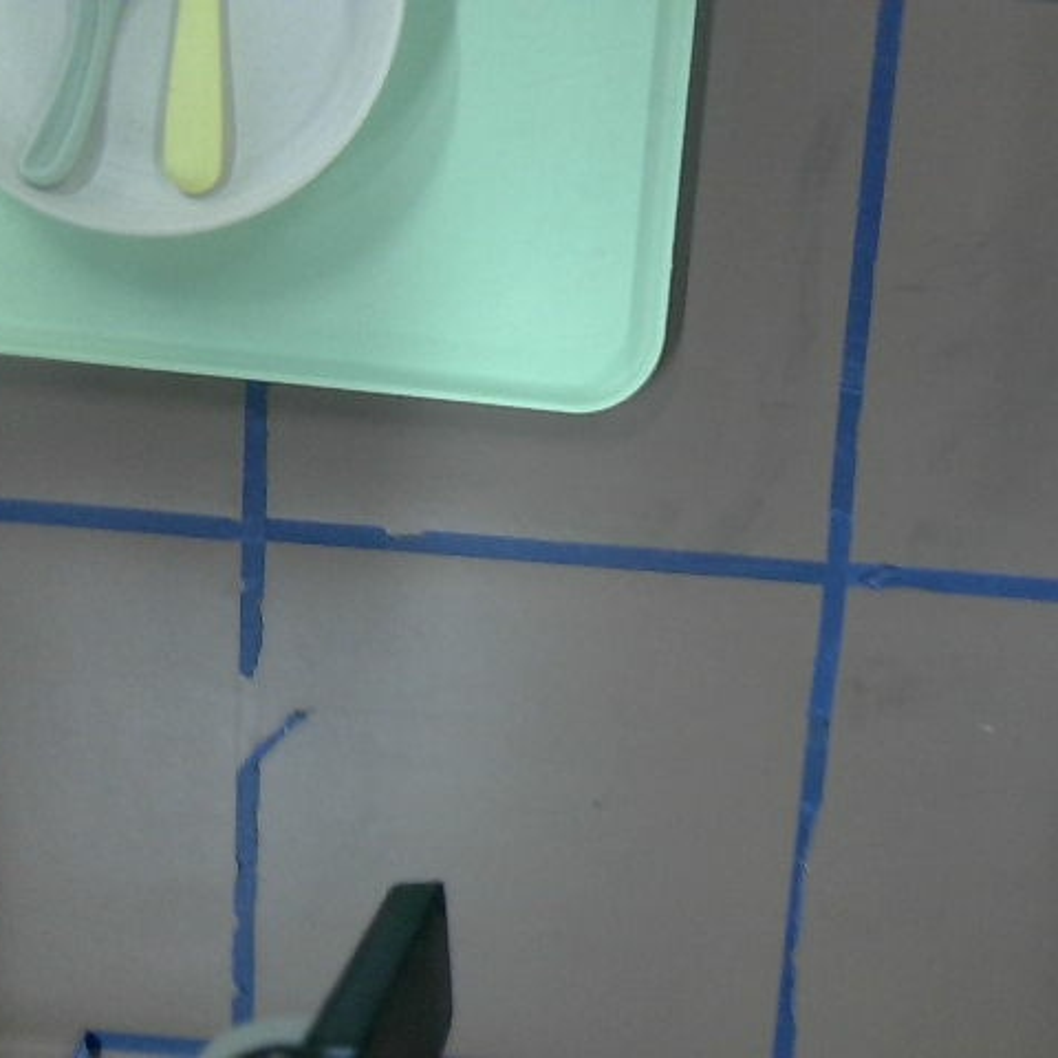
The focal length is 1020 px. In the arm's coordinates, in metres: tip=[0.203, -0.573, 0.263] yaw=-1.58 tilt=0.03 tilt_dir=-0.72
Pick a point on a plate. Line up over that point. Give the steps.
Plate: at (307, 71)
Going straight down, the gripper lands at: (698, 618)
Gap right in the image ≈ -0.147 m
Gap up in the image ≈ 0.220 m
Image right, in the arm's axes = (cos(yaw), sin(yaw)) = (cos(-1.58), sin(-1.58)) = (-0.009, -1.000)
Image up, in the arm's axes = (-sin(yaw), cos(yaw)) = (1.000, -0.009)
Move = gap right · image right + gap up · image up = -0.147 · (-0.009, -1.000) + 0.220 · (1.000, -0.009) = (0.221, 0.145) m
Goal = tip + move = (0.203, -0.573) + (0.221, 0.145) = (0.424, -0.428) m
Length of the move = √(0.221² + 0.145²) = 0.264 m
Lined up to begin with (within 0.02 m)? 0.264 ≥ 0.02, so no
